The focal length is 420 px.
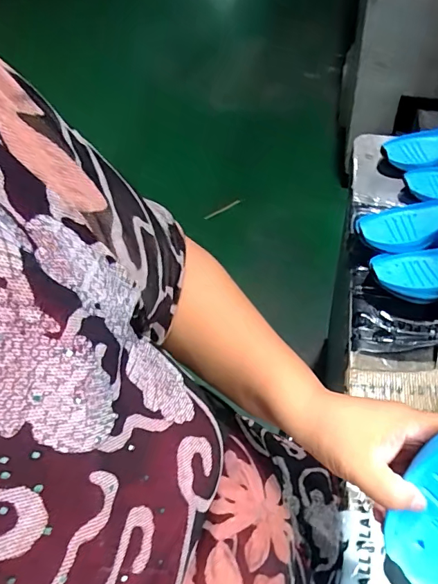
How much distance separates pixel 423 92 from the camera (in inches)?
63.37

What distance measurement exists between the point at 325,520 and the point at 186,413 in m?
0.29

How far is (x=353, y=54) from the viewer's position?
2213 mm

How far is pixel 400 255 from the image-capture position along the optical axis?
634 millimetres

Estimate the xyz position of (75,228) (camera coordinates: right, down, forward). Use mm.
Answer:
(-62, -24, 228)

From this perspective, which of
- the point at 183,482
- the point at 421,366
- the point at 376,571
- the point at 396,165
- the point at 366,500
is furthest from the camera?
the point at 396,165

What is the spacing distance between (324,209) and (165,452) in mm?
1871

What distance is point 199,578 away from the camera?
0.823ft

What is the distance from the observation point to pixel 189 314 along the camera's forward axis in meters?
0.37

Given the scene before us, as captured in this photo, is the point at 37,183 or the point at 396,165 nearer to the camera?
the point at 37,183

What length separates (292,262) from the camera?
228.2 centimetres

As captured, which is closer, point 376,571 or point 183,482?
point 183,482

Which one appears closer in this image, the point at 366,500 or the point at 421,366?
the point at 366,500

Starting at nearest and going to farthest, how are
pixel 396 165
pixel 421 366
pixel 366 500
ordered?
pixel 366 500
pixel 421 366
pixel 396 165

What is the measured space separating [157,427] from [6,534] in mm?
76

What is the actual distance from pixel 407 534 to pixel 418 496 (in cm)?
3.5

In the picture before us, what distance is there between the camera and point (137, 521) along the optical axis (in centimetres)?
19.8

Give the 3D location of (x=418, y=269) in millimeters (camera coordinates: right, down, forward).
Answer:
(313, -31, 621)

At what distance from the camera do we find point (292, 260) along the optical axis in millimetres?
2277

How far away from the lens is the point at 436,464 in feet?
0.78

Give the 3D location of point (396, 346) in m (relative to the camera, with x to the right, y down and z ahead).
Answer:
(0.256, 0.081, 0.560)

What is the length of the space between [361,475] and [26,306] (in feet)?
0.70

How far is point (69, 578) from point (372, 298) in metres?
0.56
